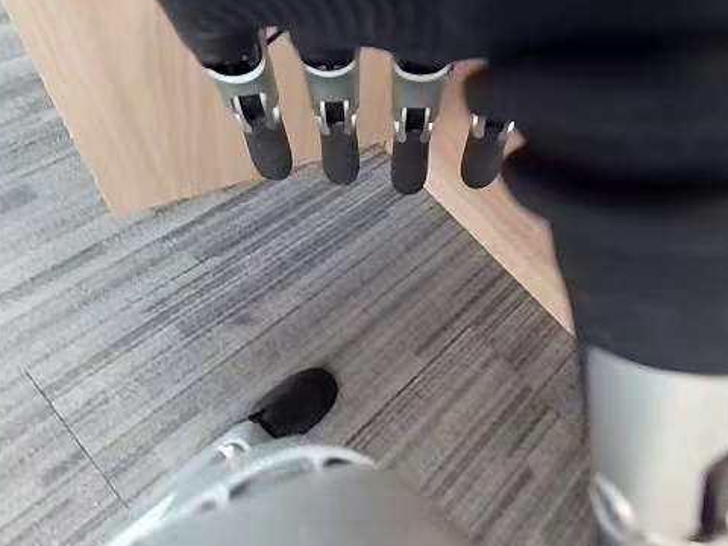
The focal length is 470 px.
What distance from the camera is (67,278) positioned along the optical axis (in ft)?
1.814

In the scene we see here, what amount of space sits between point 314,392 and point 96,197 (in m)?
0.374

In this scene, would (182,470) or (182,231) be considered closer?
(182,470)

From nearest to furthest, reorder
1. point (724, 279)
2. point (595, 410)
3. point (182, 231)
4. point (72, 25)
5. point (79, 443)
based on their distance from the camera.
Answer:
1. point (724, 279)
2. point (595, 410)
3. point (72, 25)
4. point (79, 443)
5. point (182, 231)

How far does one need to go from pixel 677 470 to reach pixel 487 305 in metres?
0.618

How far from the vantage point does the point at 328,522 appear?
0.567ft

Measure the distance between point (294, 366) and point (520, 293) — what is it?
1.154ft

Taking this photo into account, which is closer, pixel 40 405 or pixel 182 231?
pixel 40 405

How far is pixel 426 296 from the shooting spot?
660 mm

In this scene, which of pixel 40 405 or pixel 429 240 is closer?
pixel 40 405

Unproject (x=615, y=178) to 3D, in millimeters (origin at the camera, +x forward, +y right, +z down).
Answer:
(57, 30, -11)

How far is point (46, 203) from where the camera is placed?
0.587 m

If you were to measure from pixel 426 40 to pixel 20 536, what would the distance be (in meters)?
0.569

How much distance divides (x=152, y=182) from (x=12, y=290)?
0.651 feet

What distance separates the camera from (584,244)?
2.44 inches

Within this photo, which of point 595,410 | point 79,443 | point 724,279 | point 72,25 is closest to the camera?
point 724,279

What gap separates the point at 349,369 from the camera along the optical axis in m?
0.582

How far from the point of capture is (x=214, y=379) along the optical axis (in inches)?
21.22

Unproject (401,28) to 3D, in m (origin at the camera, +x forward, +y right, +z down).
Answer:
(0.073, 0.006, -0.037)

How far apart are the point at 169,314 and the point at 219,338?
6.6 cm

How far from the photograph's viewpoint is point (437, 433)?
574 millimetres

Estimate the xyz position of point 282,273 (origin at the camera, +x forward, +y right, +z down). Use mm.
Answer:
(620, -106, 2)

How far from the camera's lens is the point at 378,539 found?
173mm
